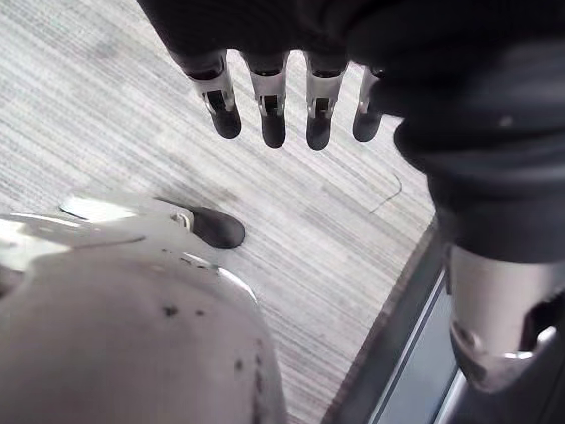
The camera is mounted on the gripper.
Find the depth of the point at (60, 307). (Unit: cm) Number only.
11.3
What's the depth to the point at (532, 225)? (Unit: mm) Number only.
58
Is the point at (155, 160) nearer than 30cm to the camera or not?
no
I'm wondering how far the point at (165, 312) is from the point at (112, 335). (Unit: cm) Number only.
2.9
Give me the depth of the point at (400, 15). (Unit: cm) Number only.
5.1
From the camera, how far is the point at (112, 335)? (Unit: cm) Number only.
11.0
